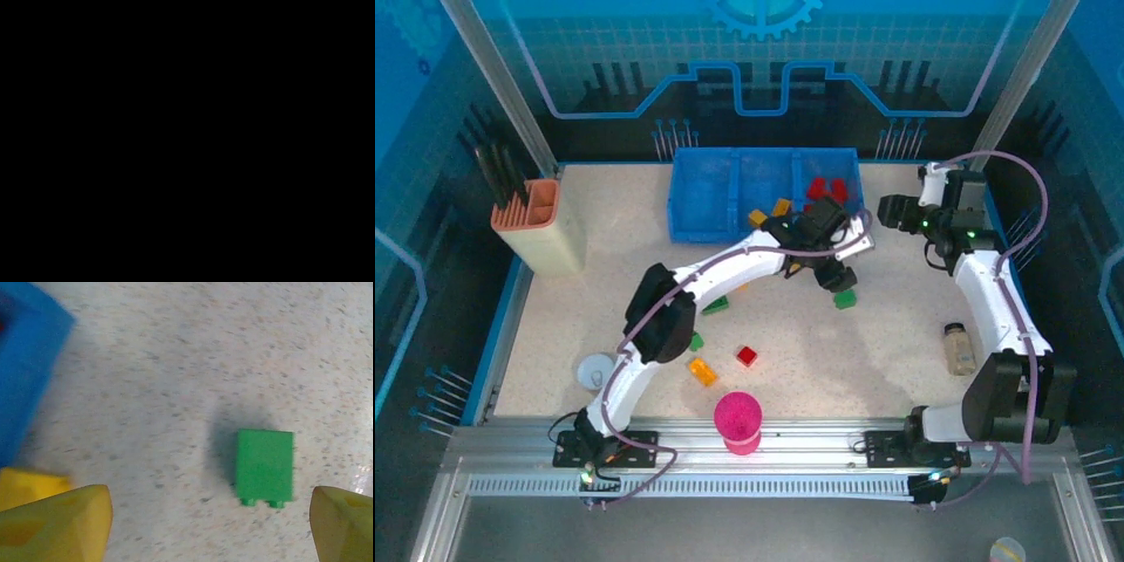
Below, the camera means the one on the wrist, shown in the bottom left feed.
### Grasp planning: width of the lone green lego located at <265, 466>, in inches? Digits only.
1.3

